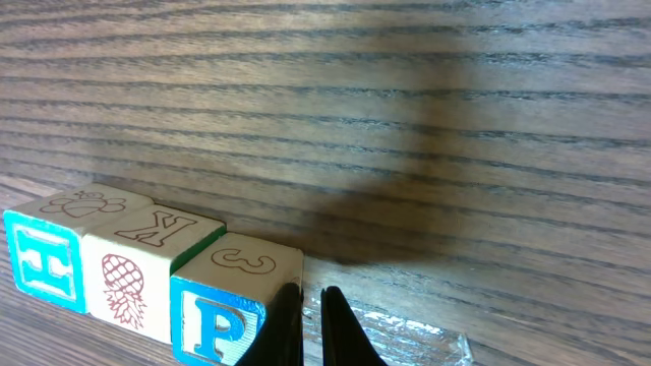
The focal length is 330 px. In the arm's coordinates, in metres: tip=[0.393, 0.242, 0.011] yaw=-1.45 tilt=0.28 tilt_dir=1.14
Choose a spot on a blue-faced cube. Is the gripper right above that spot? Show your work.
Blue-faced cube: pixel (48, 223)
Spot straight below the gripper: (334, 271)
Error right in the picture ≈ -0.082 m
Error up in the picture ≈ 0.020 m
Picture right, in the arm's axes = (cos(yaw), sin(yaw)) = (cos(-1.45), sin(-1.45)) = (0.121, -0.993)
Picture up, in the arm's axes = (-sin(yaw), cos(yaw)) = (0.993, 0.121)
Move = error right × picture right + error up × picture up = -0.082 × (0.121, -0.993) + 0.020 × (0.993, 0.121) = (0.010, 0.084) m
Target = tip + move = (0.393, 0.242) + (0.010, 0.084) = (0.403, 0.326) m
Length of the move = √(0.010² + 0.084²) = 0.085 m
Lined up (within 0.02 m)? 0.085 ≥ 0.02, so no
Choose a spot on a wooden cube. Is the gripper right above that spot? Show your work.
Wooden cube: pixel (140, 247)
Spot straight below the gripper: (334, 271)
Error right in the picture ≈ -0.052 m
Error up in the picture ≈ 0.015 m
Picture right, in the arm's axes = (cos(yaw), sin(yaw)) = (cos(-1.45), sin(-1.45)) = (0.121, -0.993)
Picture up, in the arm's axes = (-sin(yaw), cos(yaw)) = (0.993, 0.121)
Move = error right × picture right + error up × picture up = -0.052 × (0.121, -0.993) + 0.015 × (0.993, 0.121) = (0.009, 0.053) m
Target = tip + move = (0.393, 0.242) + (0.009, 0.053) = (0.402, 0.295) m
Length of the move = √(0.009² + 0.053²) = 0.054 m
Lined up (within 0.02 m)? 0.054 ≥ 0.02, so no
